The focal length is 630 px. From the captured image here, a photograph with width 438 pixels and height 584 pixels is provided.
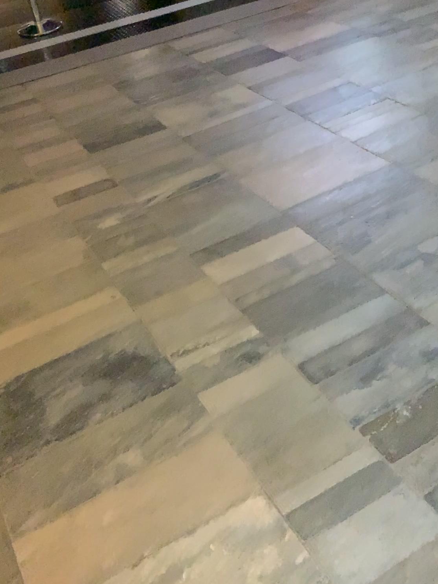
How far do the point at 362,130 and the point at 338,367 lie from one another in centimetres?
161

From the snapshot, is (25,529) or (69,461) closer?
(25,529)

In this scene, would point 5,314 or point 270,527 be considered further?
point 5,314

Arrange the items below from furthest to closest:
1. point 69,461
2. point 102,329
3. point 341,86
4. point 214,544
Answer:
point 341,86
point 102,329
point 69,461
point 214,544

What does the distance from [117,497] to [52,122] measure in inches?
104

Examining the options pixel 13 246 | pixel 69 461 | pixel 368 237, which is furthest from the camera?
pixel 13 246

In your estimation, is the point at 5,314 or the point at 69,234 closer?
the point at 5,314

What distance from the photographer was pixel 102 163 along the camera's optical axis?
10.4ft

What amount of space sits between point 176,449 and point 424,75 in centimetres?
277

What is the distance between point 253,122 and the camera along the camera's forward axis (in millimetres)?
3335

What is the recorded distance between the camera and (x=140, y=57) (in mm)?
4392

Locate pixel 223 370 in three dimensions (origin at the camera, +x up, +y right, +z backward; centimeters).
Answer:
(-24, 1, -196)

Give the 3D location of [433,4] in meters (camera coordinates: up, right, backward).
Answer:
(2.10, 1.56, -4.53)

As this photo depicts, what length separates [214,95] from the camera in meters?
3.69

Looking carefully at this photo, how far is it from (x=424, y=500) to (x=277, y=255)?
1.11 meters

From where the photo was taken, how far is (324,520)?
152 cm

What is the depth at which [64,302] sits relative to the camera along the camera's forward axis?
232 cm

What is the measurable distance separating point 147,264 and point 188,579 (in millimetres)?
1273

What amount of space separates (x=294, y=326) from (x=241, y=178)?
1.04 m

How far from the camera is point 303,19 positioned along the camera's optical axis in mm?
4630

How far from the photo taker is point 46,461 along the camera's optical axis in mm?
1758

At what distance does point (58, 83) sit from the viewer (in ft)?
13.7

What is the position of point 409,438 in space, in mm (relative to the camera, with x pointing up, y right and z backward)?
(-389, 507, -1674)
